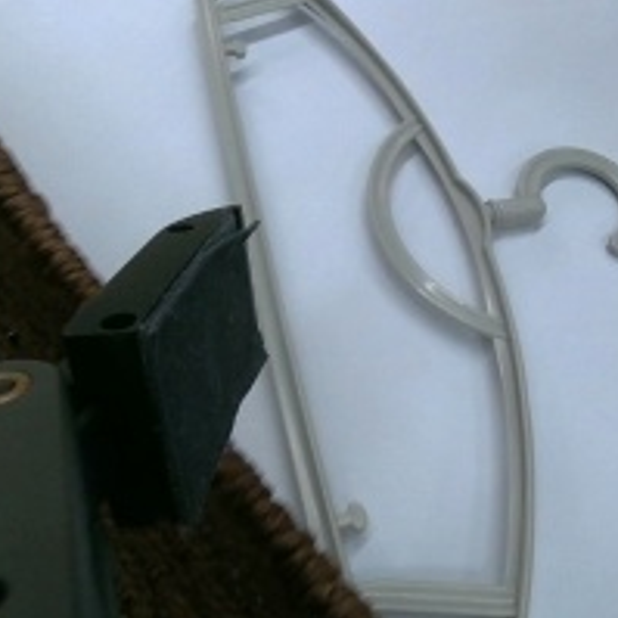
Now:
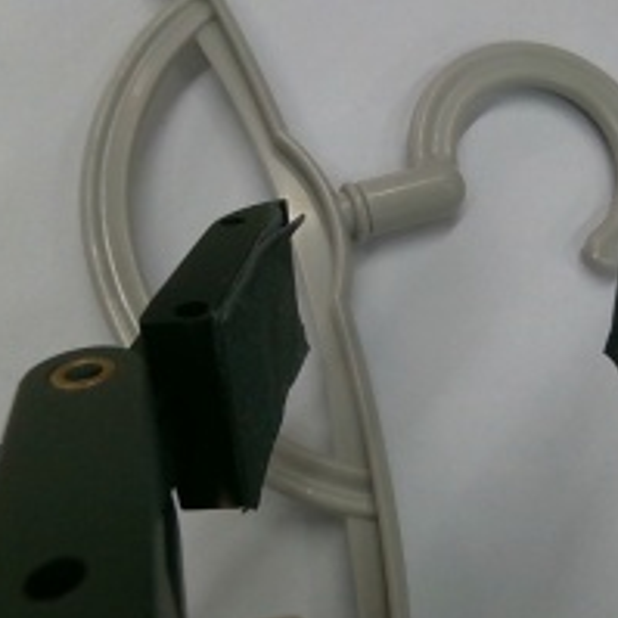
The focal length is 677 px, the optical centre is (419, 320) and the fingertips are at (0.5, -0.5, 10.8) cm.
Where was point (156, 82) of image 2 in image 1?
[395, 156]
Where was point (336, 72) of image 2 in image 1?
[480, 156]
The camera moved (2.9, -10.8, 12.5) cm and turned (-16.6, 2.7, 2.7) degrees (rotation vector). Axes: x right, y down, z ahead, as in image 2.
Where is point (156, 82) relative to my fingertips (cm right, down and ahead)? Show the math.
Match in image 1: (395, 156)
Lens distortion: small
Without the rotation = (395, 156) rotated by (16.6, -2.7, -2.7) degrees = (344, -73)
Shift in x = 344 − 156 = 188 px
Pixels from centre = 344 − 419 = -75 px
Depth = (focal length × move right − pixels from centre × move ahead) / shift = (677 × 2.9 − (-75) × 12.5) / 188 = (1963.3 − (-937.5)) / 188 = 2900.8 / 188 = 15.4 cm
Right of the camera = (x − centre x) × depth / focal length = (156 − 419) × 15.4 / 677 = -6.0 cm
Down from the camera = (y − centre y) × depth / focal length = (82 − 320) × 15.4 / 677 = -5.4 cm
From the fingertips = (right, down, depth) − fingertips = (-6.0, -5.4, 15.4) − (0.5, -0.5, 10.8) = (-6.5, -4.9, 4.6) cm
If I closed now, would that point be between the fingertips? no
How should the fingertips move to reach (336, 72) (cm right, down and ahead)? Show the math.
Match in image 1: (480, 156)
Lens distortion: small
Without the rotation = (480, 156) rotated by (16.6, -2.7, -2.7) degrees = (440, -76)
Shift in y = -76 − 72 = -148 px
Pixels from centre = -76 − 320 = -396 px
Depth = (focal length × move down − pixels from centre × move ahead) / shift = (677 × (-10.8) − (-396) × 12.5) / (-148) = (-7311.6 − (-4950)) / (-148) = -2361.6 / (-148) = 16.0 cm
Right of the camera = (x − centre x) × depth / focal length = (336 − 419) × 16.0 / 677 = -2.0 cm
Down from the camera = (y − centre y) × depth / focal length = (72 − 320) × 16.0 / 677 = -5.9 cm
From the fingertips = (right, down, depth) − fingertips = (-2.0, -5.9, 16.0) − (0.5, -0.5, 10.8) = (-2.5, -5.4, 5.2) cm
If I closed now, would that point be between the fingertips? no
